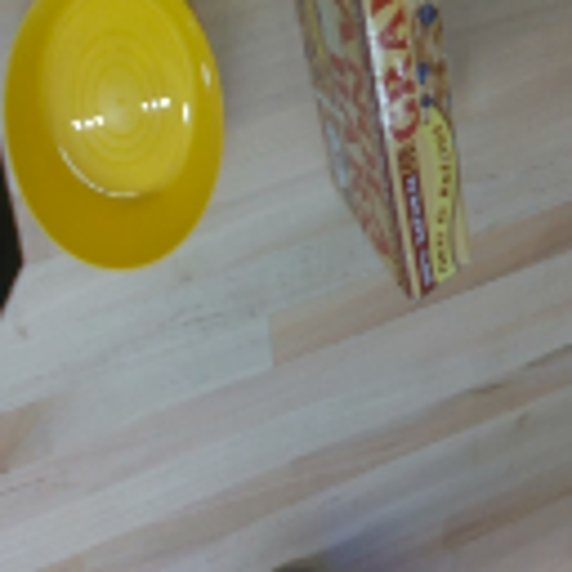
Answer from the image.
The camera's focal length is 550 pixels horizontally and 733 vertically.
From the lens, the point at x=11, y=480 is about fifteen inches away.
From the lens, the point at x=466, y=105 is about fifteen inches away.
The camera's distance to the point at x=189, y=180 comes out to thirteen inches.
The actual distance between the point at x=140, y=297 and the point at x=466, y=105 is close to nine inches.
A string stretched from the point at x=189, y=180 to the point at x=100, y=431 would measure six inches.
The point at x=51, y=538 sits sixteen inches from the camera.
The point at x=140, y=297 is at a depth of fourteen inches.
